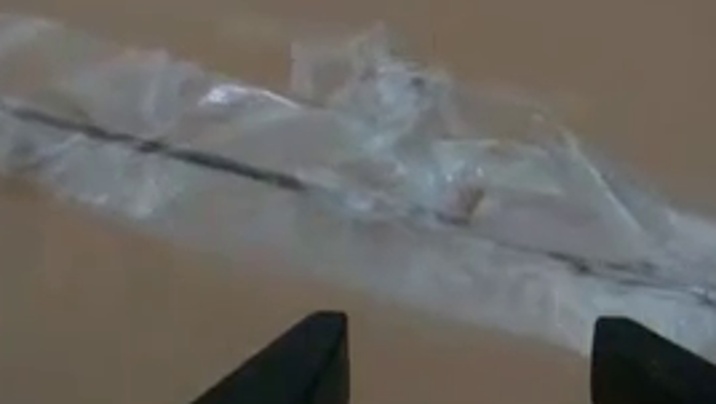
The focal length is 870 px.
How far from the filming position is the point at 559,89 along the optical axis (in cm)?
28.5

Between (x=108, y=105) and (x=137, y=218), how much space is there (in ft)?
0.12

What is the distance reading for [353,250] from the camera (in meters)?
0.25

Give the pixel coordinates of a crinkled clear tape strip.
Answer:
(335, 172)

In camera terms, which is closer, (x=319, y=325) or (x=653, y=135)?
(x=319, y=325)

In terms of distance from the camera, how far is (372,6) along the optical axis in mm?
293

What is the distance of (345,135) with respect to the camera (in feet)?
0.87

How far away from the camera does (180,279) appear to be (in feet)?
0.79

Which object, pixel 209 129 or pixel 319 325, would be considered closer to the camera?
pixel 319 325

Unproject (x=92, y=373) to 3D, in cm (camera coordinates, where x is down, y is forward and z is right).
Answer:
(4.5, 23.0, -7.0)

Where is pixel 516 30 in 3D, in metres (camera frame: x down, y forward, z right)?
(-0.059, 0.295, 0.055)

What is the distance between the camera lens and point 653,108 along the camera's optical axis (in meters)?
0.28

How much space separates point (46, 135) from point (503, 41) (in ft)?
0.49

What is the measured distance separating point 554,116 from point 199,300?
12.7cm

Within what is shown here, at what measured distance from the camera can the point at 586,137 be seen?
10.84 inches

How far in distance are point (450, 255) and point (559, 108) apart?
0.07m

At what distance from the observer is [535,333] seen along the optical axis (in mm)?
247
